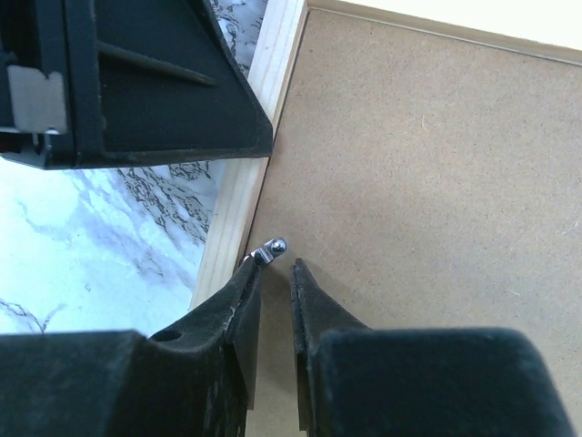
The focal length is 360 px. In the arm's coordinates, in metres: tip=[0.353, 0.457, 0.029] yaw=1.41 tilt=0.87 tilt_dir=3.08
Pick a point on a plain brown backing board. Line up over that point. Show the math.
Plain brown backing board: pixel (423, 181)
Spot straight below the gripper: (281, 266)
Offset right in the image ≈ 0.058 m
Offset up in the image ≈ 0.035 m
Image right, in the arm's axes = (cos(yaw), sin(yaw)) = (cos(1.41), sin(1.41)) = (0.160, 0.987)
Image up, in the arm's axes = (-sin(yaw), cos(yaw)) = (-0.987, 0.160)
Move = offset right * image right + offset up * image up = 0.058 * (0.160, 0.987) + 0.035 * (-0.987, 0.160) = (-0.025, 0.063) m
Goal = tip + move = (0.353, 0.457) + (-0.025, 0.063) = (0.328, 0.520) m
Distance to move = sqrt((-0.025)^2 + 0.063^2) = 0.068 m
Lined up before moving (within 0.02 m)? 0.068 >= 0.02, so no
